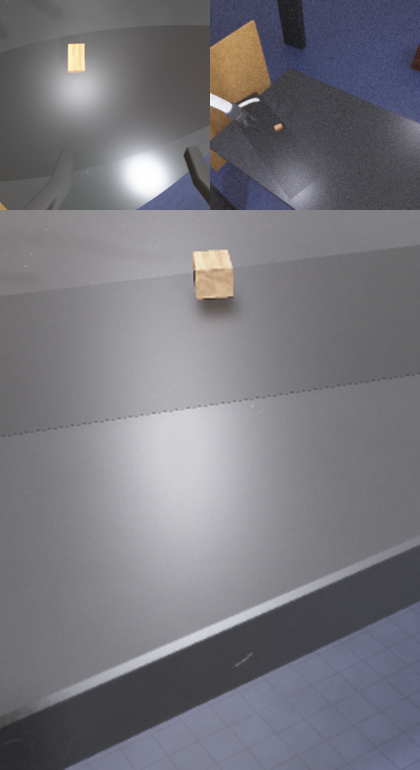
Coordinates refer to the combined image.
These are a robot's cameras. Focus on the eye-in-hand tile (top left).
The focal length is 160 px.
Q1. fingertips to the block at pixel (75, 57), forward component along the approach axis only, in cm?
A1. 13.7 cm

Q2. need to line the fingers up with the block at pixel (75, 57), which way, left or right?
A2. Left

